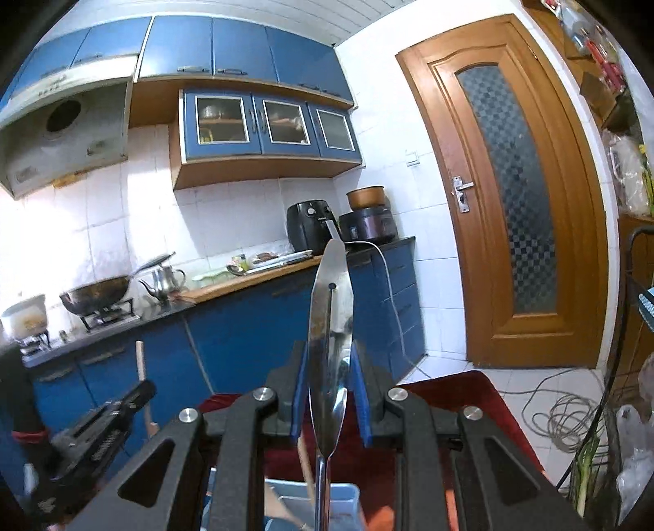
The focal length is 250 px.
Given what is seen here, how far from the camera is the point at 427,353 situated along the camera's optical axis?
152.6 centimetres

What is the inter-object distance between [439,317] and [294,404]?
1.510 meters

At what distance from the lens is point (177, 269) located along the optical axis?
40.71 inches

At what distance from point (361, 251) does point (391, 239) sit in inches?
14.81

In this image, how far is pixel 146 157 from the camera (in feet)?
2.943

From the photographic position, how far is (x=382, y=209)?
131.8 centimetres

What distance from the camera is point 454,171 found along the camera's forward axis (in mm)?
1020

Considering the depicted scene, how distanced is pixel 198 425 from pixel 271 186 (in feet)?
4.873

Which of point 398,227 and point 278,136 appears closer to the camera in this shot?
point 278,136

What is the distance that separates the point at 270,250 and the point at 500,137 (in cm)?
135.0

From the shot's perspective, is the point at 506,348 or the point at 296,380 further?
the point at 506,348

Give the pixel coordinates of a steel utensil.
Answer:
(331, 319)

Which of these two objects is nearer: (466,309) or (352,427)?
(352,427)

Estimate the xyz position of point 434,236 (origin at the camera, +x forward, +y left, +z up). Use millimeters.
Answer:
(1303, -596, 265)

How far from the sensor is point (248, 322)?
2.492 feet

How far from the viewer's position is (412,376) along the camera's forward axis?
53.30 inches

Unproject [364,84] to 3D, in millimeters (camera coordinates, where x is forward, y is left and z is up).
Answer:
(1249, -238, 1303)

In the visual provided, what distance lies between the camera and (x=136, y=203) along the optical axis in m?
0.891
